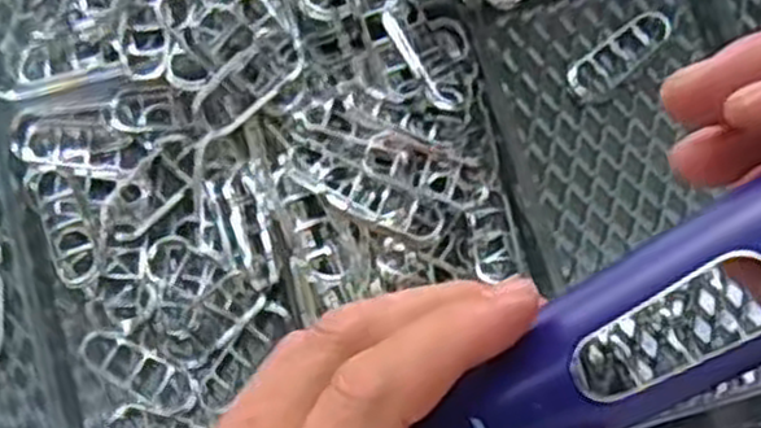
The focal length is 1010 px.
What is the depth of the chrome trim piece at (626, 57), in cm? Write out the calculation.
Opposite edges: (571, 95), (671, 16)
Actual size ≈ 5.6 cm
Size in the image = sqrt((671 - 571)^2 + (95 - 16)^2) = 127 px
Depth = focal length * actual size / size in the image = 1010 * 5.6 / 127 = 44.5 cm
